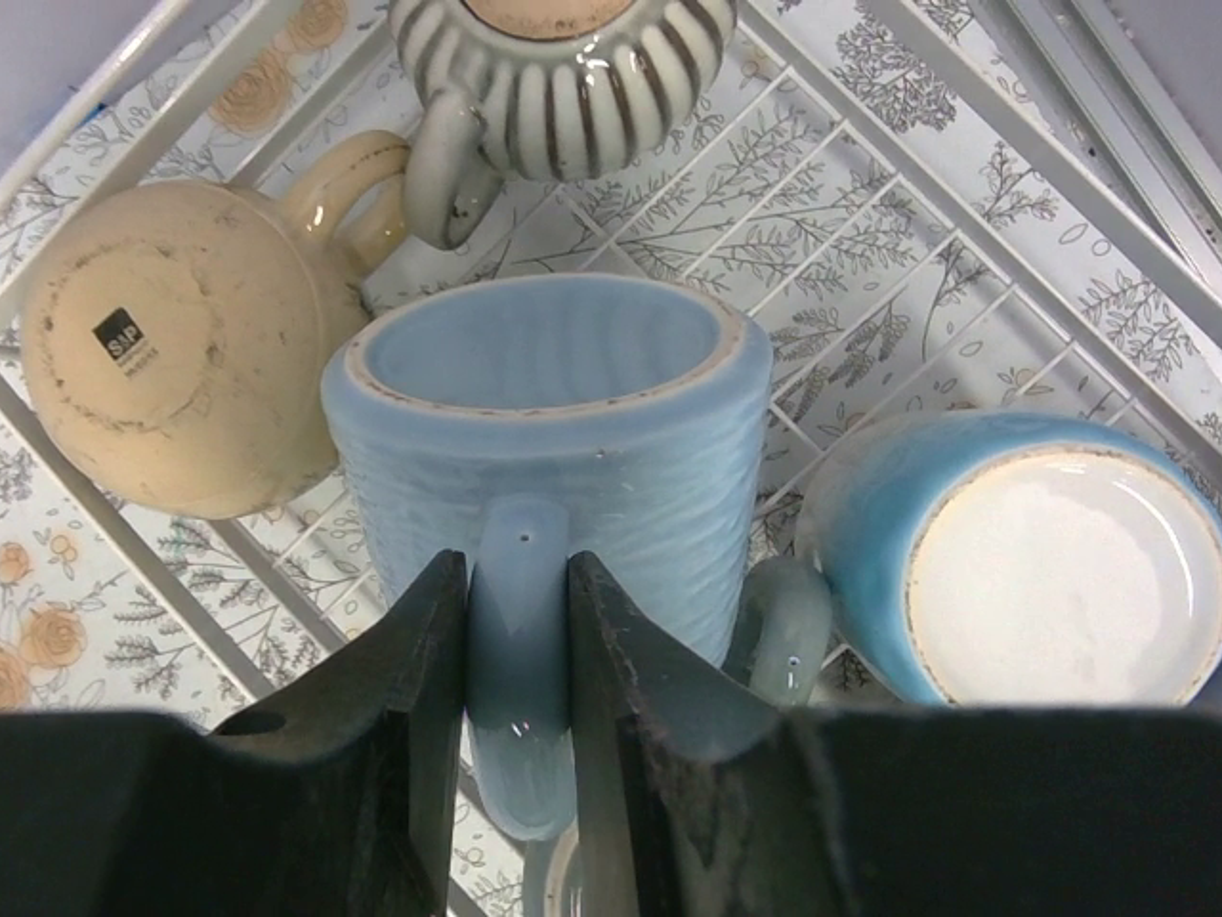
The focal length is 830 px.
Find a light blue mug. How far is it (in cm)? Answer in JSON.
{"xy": [554, 449], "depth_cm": 14.4}
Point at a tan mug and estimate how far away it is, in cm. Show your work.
Location: (191, 371)
Opposite edges: (30, 388), (363, 309)
Span in pixels = √((363 - 30)² + (388 - 309)²) = 342 px
True span ≈ 9.1 cm
Distance from the camera = focal length · true span / span in pixels = 830 · 9.1 / 342 = 22.1 cm
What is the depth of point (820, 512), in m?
0.245
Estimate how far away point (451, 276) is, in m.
0.338
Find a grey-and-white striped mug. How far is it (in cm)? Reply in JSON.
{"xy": [564, 77], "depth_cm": 21.5}
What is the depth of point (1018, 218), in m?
0.311
